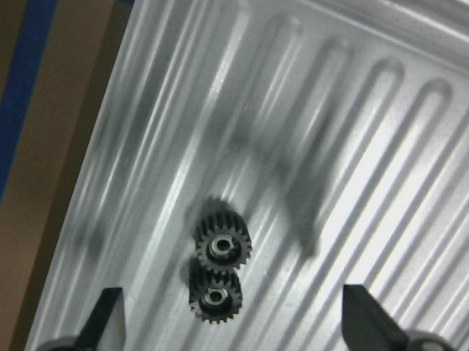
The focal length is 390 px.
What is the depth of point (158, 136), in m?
0.144
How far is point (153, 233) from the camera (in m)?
0.156
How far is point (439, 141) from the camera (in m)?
0.146
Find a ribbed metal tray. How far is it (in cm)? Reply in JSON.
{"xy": [293, 90], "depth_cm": 14.0}
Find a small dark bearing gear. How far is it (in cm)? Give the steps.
Position in the image: (216, 297)
Edge pixels: (190, 292), (242, 294)
Size in the image = √((242 − 190)² + (294 − 292)²) = 52 px
Actual size ≈ 2.1 cm
Depth = focal length × actual size ÷ size in the image = 390 × 2.1 ÷ 52 = 15.8 cm
